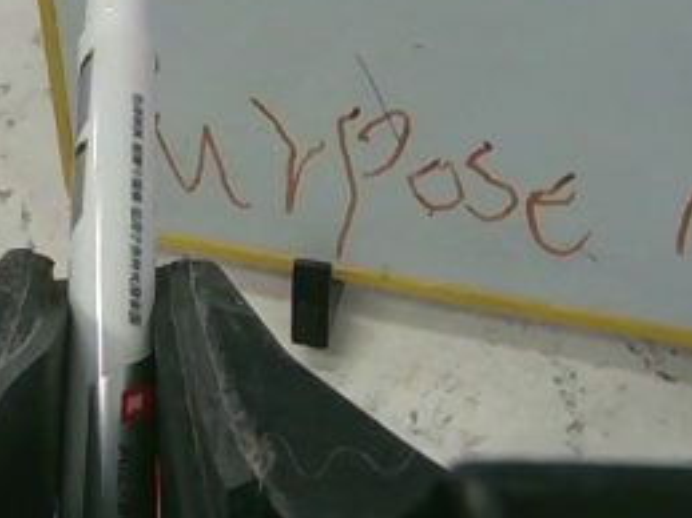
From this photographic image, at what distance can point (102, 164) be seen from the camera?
137 millimetres

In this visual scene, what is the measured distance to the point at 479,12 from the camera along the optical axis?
340 millimetres

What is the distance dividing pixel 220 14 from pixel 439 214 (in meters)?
0.095

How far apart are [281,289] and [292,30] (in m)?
0.110

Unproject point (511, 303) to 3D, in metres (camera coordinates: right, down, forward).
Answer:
(0.052, 0.013, 0.396)

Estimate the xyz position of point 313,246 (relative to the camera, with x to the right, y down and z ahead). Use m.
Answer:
(-0.012, -0.005, 0.407)

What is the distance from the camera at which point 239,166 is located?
39.7 centimetres

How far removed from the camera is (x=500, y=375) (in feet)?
1.347

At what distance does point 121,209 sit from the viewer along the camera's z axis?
134mm

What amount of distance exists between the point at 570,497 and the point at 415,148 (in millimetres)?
341

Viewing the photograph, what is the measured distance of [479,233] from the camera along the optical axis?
384mm

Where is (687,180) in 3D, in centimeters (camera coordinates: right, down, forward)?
(9.5, -2.4, 35.3)

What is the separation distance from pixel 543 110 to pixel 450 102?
27 mm

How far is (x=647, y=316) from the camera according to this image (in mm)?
384

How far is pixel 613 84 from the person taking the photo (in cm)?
34.2

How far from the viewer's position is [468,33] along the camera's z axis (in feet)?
1.132

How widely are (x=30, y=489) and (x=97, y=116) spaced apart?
0.193 ft

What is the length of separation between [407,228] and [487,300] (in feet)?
0.116
